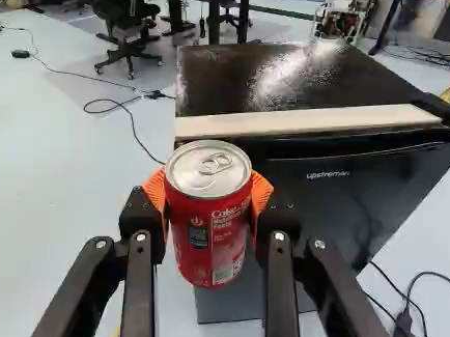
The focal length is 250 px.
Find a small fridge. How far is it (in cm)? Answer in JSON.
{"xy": [372, 143], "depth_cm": 39.1}
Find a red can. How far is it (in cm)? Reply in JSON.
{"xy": [209, 171], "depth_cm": 16.9}
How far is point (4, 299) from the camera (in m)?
0.887
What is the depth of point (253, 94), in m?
0.482
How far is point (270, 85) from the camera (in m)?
0.510
